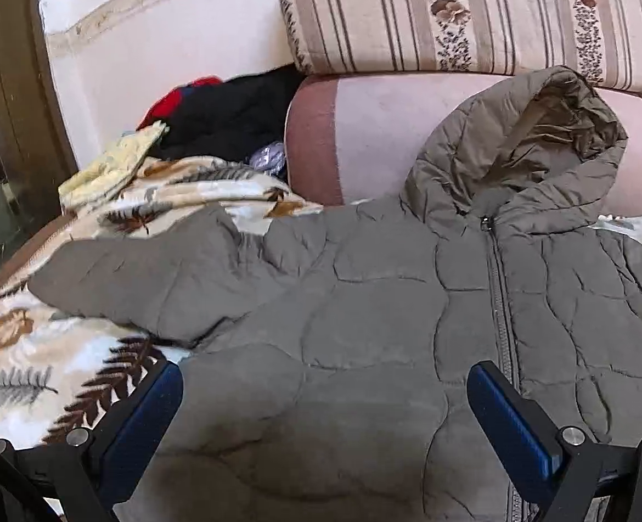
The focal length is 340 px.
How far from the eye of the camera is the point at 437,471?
0.523 feet

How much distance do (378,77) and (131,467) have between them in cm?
57.4

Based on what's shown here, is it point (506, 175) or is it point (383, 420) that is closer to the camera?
point (383, 420)

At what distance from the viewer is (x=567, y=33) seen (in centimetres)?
36.7

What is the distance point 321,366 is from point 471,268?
17.3 centimetres

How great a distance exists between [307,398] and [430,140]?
0.31 m

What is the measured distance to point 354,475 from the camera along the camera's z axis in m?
0.16

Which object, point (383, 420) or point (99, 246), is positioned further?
point (99, 246)

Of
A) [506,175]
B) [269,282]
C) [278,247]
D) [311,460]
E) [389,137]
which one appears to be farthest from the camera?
[389,137]

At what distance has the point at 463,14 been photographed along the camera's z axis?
40.2 cm

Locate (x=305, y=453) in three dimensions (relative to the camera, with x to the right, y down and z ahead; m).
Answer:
(-0.009, 0.115, 0.178)

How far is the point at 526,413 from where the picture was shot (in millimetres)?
73

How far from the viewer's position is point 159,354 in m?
0.29

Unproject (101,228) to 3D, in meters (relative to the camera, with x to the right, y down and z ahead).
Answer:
(-0.401, -0.061, 0.521)

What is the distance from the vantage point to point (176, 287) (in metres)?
0.29

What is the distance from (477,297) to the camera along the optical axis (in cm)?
27.2

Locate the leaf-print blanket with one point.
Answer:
(15, 370)

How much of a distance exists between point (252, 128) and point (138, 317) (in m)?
0.47

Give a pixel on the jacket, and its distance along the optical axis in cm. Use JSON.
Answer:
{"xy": [382, 338], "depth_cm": 24.9}
